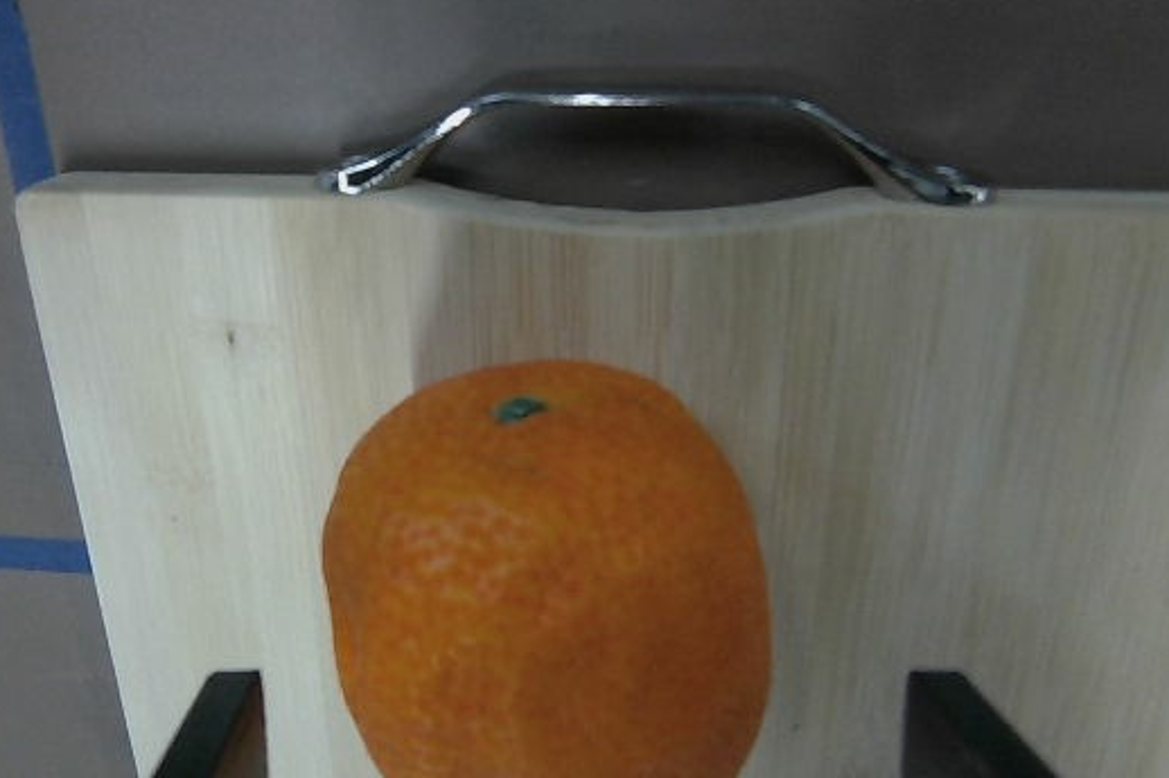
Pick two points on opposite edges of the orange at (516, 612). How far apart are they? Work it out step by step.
Real span ≈ 6.9 cm
Edge pixels: (335, 637), (762, 579)
Span in pixels = √((762 − 335)² + (637 − 579)²) = 431 px
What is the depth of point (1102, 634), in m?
0.204
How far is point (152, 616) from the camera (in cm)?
25.0
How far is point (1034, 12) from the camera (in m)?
0.173
